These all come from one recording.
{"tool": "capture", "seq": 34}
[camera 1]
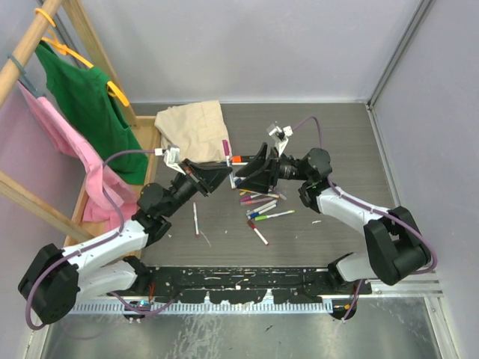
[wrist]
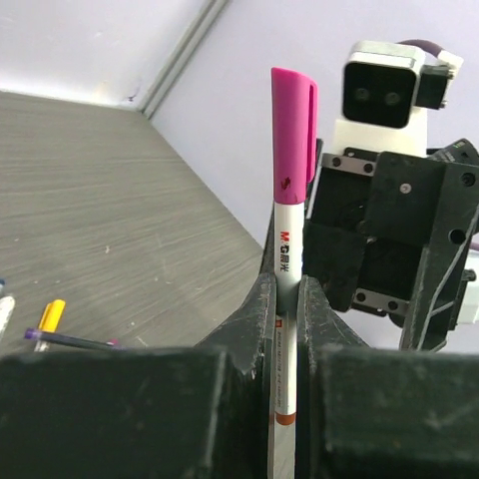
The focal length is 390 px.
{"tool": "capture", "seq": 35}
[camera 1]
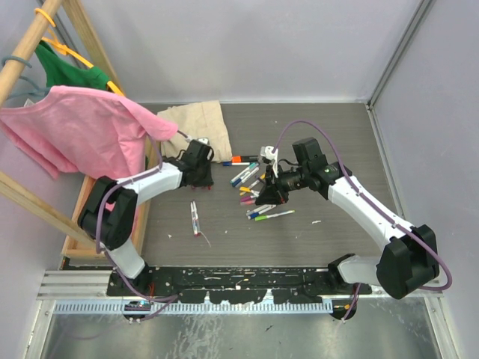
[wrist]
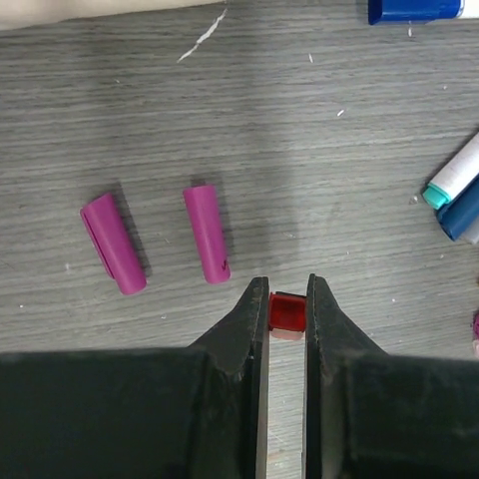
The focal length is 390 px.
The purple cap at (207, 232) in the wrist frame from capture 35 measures 0.5 inches across.
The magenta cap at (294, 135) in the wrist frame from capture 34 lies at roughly 4.6 inches from the camera.
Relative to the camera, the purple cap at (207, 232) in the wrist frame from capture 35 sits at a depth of 6.1 inches.
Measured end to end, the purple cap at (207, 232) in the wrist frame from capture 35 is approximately 1.6 inches.
